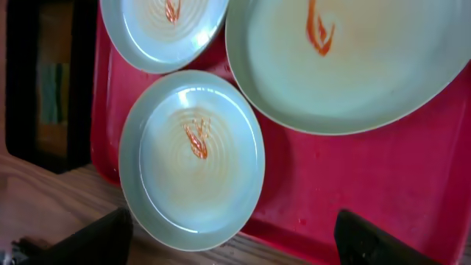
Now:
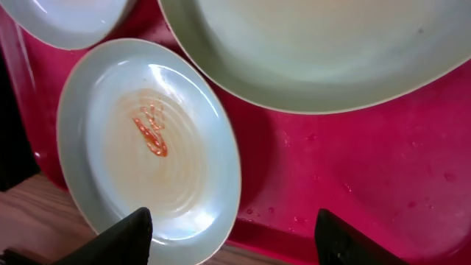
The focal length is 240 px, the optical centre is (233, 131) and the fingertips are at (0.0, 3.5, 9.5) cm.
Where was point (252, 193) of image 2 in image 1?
[267, 198]
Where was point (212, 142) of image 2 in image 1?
[244, 151]
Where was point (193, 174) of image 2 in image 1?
[224, 174]
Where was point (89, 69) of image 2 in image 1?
[162, 87]
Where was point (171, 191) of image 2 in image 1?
[204, 186]
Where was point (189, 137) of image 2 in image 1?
[226, 145]
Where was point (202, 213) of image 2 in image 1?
[225, 208]
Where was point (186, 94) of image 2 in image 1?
[231, 114]
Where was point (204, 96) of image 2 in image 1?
[244, 116]
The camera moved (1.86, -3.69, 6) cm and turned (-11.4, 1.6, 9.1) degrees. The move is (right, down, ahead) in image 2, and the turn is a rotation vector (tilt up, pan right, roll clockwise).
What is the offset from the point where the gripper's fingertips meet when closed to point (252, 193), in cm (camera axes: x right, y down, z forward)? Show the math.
In image 1: (267, 198)
Lens distortion: small
Without the rotation = (267, 198) rotated by (11.4, -1.6, -9.1) degrees = (265, 143)
Shift in y = 143 - 193 = -50 px
Pixels from centre = 143 - 131 = 12 px
Depth = (focal length * move down - pixels from centre * move ahead) / shift = (240 * (-3.69) - 12 * 6) / (-50) = (-885.6 - 72) / (-50) = -957.6 / (-50) = 19.2 cm
Right of the camera = (x - centre x) * depth / focal length = (252 - 233) * 19.2 / 240 = 1.5 cm
Down from the camera = (y - centre y) * depth / focal length = (193 - 131) * 19.2 / 240 = 5.0 cm
Offset = (right, down, depth) - fingertips = (1.5, 5.0, 19.2) - (0.0, 3.5, 9.5) = (1.5, 1.5, 9.7) cm
Between the fingers? no
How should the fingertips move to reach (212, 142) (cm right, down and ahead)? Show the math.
In image 1: (244, 151)
Lens distortion: small
Without the rotation = (244, 151) rotated by (11.4, -1.6, -9.1) degrees = (237, 102)
Shift in y = 102 - 142 = -40 px
Pixels from centre = 102 - 131 = -29 px
Depth = (focal length * move down - pixels from centre * move ahead) / shift = (240 * (-3.69) - (-29) * 6) / (-40) = (-885.6 - (-174)) / (-40) = -711.6 / (-40) = 17.8 cm
Right of the camera = (x - centre x) * depth / focal length = (212 - 233) * 17.8 / 240 = -1.6 cm
Down from the camera = (y - centre y) * depth / focal length = (142 - 131) * 17.8 / 240 = 0.8 cm
Offset = (right, down, depth) - fingertips = (-1.6, 0.8, 17.8) - (0.0, 3.5, 9.5) = (-1.6, -2.7, 8.3) cm
Between the fingers? no
